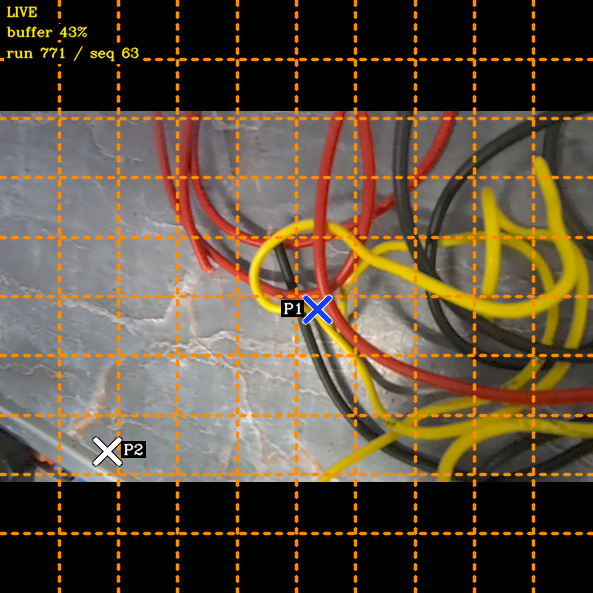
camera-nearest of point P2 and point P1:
point P1
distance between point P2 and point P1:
0.127 m
